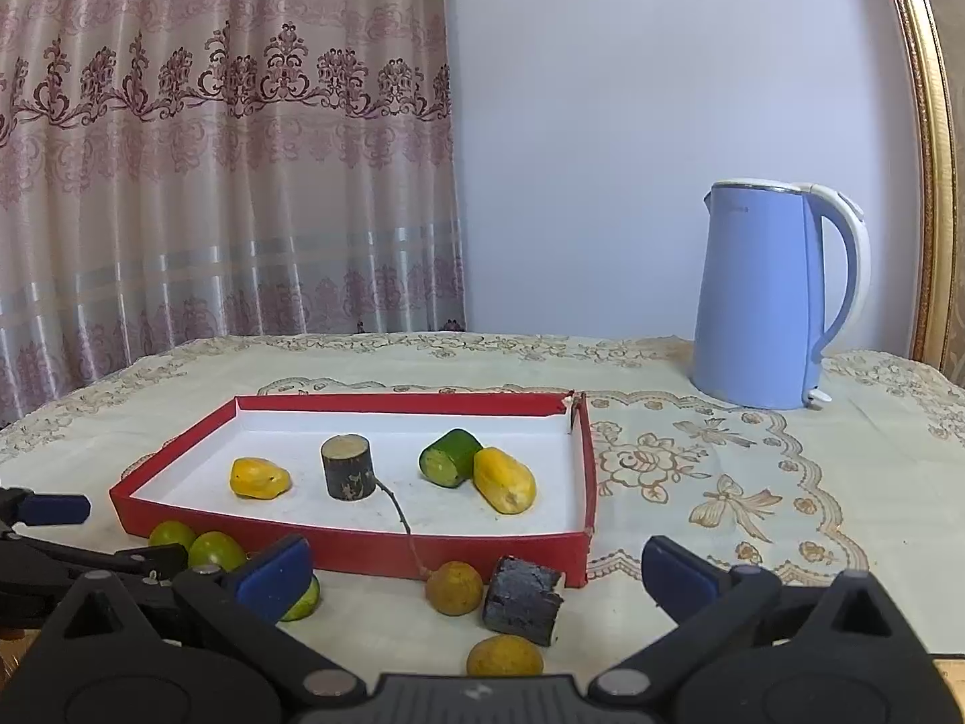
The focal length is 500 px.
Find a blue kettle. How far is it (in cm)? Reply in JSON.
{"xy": [762, 335], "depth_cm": 43.1}
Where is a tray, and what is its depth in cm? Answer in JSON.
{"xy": [542, 429], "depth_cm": 40.5}
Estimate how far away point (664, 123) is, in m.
1.01
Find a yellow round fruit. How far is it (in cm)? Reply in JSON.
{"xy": [504, 653], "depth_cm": 17.7}
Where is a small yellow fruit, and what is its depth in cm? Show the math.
Location: (504, 480)
Edge pixels: (474, 455), (531, 506)
Apparent span = √((531 − 474)² + (506 − 455)²) = 76 px
Actual span ≈ 5.1 cm
Distance from the camera = focal length × actual span ÷ apparent span = 500 × 5.1 ÷ 76 = 33.6 cm
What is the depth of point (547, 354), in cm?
64.1
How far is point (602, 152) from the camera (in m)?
1.12
